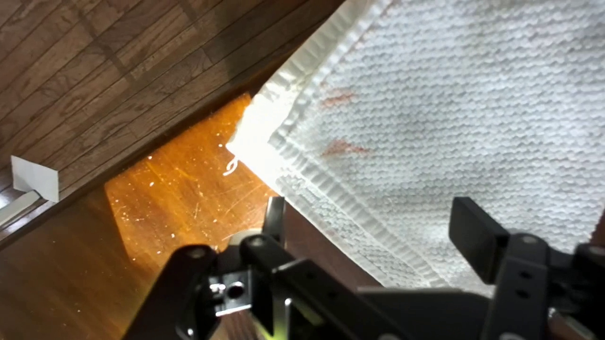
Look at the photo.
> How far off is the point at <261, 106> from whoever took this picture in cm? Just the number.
19.6
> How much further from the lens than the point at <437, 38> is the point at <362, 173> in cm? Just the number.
3.9
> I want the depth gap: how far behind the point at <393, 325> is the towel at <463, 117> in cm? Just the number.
11.1
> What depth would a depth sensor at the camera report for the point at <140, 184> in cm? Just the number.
23.4
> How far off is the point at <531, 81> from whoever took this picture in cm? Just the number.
17.1
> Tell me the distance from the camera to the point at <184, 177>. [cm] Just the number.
22.7
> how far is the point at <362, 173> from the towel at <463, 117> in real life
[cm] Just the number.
6.2
